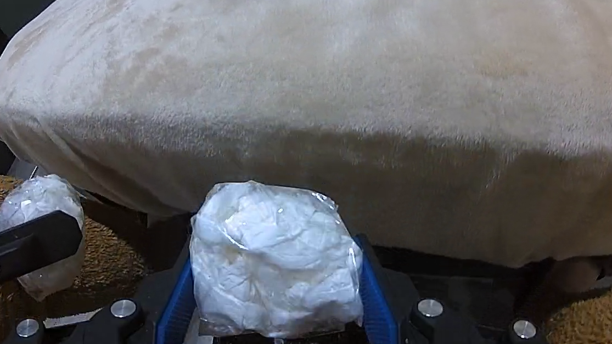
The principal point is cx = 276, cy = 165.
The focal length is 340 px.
Operator: Relative to the camera, what is the 3D location of the trash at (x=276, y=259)? Give three values in metres along the axes x forward, y left, z up.
Robot: 0.088, -0.001, -0.026
